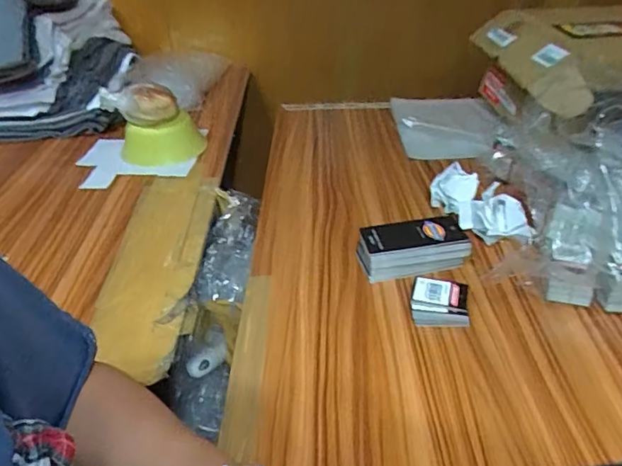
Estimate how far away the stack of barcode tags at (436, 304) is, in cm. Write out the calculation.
Opposite edges: (410, 301), (468, 301)
Real size ~ 5.6 cm
Size in the image = 468 - 410 = 58 px
Focal length ~ 490 px
Depth = focal length * real size / size in the image = 490 * 5.6 / 58 = 47.3 cm
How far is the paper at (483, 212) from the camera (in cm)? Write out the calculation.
Opposite edges: (439, 173), (528, 240)
Real size ~ 13.4 cm
Size in the image = sqrt((528 - 439)**2 + (240 - 173)**2) = 111 px
Depth = focal length * real size / size in the image = 490 * 13.4 / 111 = 59.2 cm
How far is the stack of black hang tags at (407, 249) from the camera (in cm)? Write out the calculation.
Opposite edges: (357, 257), (469, 238)
Real size ~ 12.4 cm
Size in the image = sqrt((469 - 357)**2 + (257 - 238)**2) = 114 px
Depth = focal length * real size / size in the image = 490 * 12.4 / 114 = 53.3 cm
